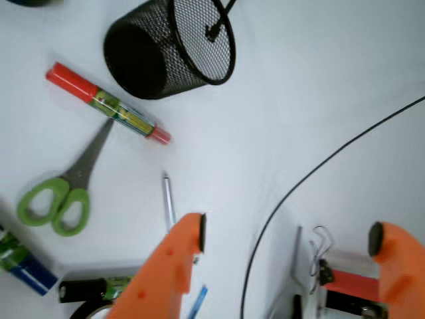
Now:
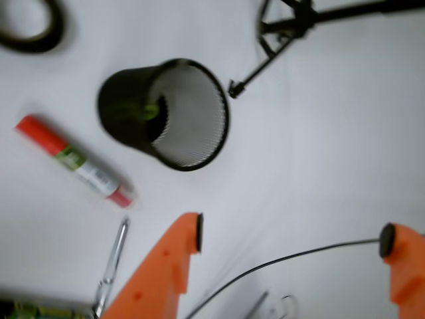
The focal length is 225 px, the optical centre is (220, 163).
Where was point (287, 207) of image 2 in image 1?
[290, 141]
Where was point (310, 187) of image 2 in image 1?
[305, 112]
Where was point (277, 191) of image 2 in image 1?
[278, 126]
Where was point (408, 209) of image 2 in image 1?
[395, 92]
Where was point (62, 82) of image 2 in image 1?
[68, 32]
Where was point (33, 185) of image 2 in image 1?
[79, 141]
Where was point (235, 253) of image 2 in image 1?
[264, 190]
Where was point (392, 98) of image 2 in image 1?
out of view
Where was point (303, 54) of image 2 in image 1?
out of view
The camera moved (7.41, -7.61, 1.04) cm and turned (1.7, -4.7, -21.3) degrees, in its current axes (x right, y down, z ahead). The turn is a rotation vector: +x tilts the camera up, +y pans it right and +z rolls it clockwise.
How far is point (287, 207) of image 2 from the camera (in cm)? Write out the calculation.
Match in image 1: (290, 141)
Lens distortion: small
Without the rotation = (290, 141) rotated by (-1.7, 4.7, 21.3) degrees = (312, 178)
Disparity in y = 178 − 207 = -29 px
Pixels from centre = 178 − 163 = 15 px
Depth = (focal length × move down − pixels from centre × move ahead) / disparity = (225 × (-7.61) − 15 × 1.04) / (-29) = (-1712.25 − 15.6) / (-29) = -1727.85 / (-29) = 59.6 cm
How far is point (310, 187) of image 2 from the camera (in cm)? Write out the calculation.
Match in image 1: (305, 112)
Lens distortion: small
Without the rotation = (305, 112) rotated by (-1.7, 4.7, 21.3) degrees = (338, 156)
Disparity in y = 156 − 187 = -31 px
Pixels from centre = 156 − 163 = -7 px
Depth = (focal length × move down − pixels from centre × move ahead) / disparity = (225 × (-7.61) − (-7) × 1.04) / (-31) = (-1712.25 − (-7.28)) / (-31) = -1704.97 / (-31) = 55.0 cm
